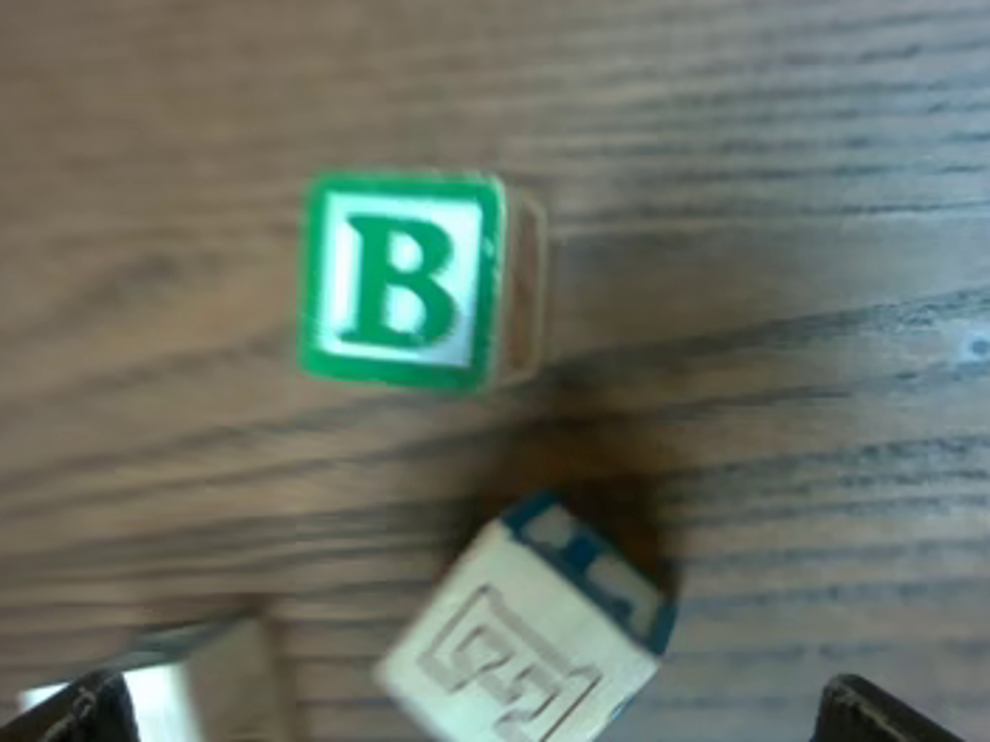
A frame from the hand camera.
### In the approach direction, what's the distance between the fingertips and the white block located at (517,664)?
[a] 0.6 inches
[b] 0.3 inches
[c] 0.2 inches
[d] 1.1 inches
[d]

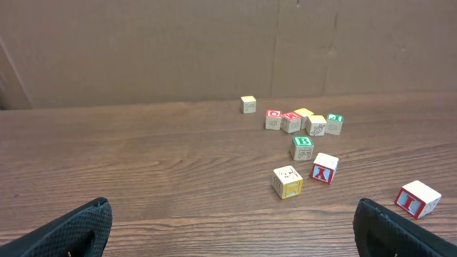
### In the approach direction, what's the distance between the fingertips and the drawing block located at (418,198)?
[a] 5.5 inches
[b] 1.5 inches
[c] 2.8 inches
[a]

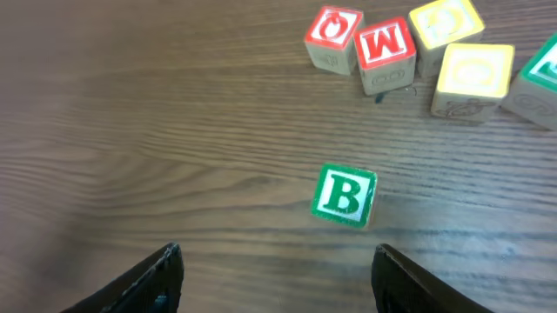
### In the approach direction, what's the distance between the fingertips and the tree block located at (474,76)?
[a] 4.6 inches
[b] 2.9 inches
[b]

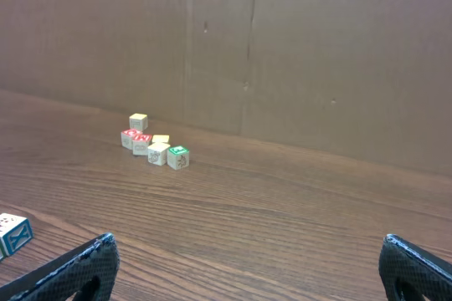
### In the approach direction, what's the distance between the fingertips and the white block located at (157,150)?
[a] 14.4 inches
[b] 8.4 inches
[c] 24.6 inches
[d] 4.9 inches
[a]

